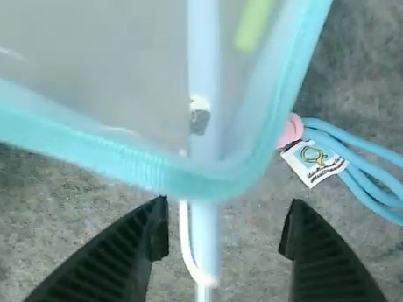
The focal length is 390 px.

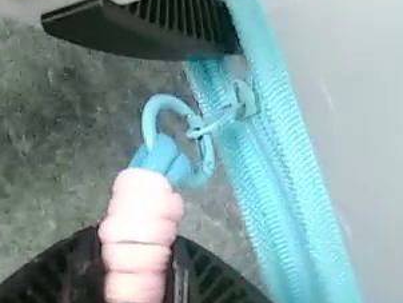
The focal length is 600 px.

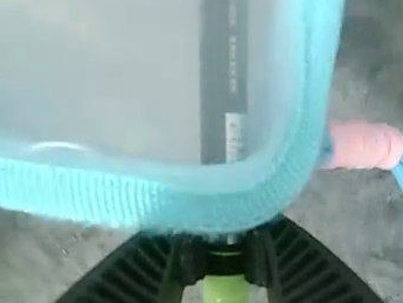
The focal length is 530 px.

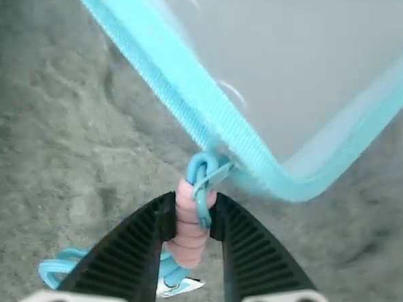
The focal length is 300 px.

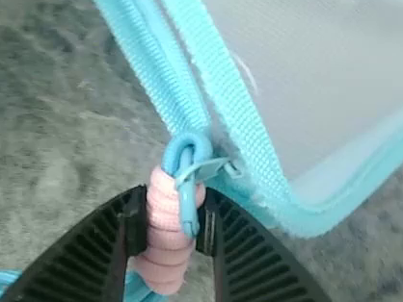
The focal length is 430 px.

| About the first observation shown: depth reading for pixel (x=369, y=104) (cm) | 20.6 |
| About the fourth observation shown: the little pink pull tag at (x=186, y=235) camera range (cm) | 13.0 |
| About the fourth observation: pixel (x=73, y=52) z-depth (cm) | 17.8 |
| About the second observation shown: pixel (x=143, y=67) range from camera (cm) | 25.6 |
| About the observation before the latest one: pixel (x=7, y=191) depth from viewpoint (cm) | 18.7 |
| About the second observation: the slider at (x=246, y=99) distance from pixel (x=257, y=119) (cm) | 0.7 |
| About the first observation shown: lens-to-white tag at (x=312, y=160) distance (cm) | 22.0 |
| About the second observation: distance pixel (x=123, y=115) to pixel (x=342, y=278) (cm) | 12.2 |
